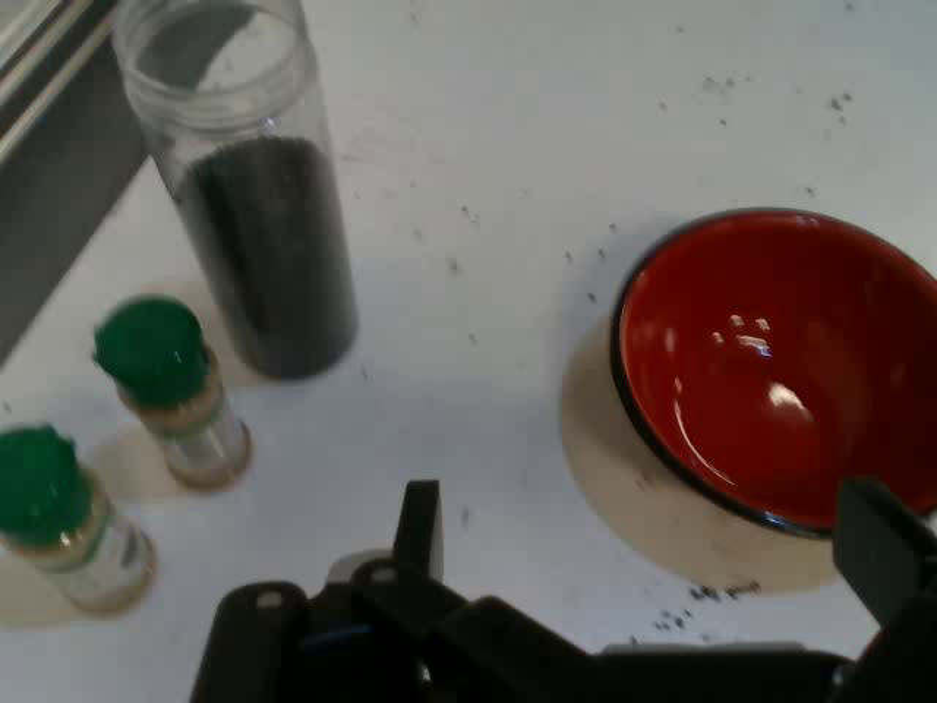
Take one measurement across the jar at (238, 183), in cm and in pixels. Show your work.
Real size ≈ 5.9 cm
Opposite edges: (173, 199), (332, 162)
Size in pixels = sqrt((332 - 173)^2 + (199 - 162)^2) = 163 px
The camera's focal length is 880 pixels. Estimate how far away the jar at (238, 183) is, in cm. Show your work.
Depth = focal length * real size / size in pixels = 880 * 5.9 / 163 = 31.9 cm
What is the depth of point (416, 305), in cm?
44.9
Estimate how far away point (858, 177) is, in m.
0.497
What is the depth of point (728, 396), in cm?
42.1
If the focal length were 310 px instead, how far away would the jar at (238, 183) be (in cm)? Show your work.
Depth = focal length * real size / size in pixels = 310 * 5.9 / 163 = 11.2 cm
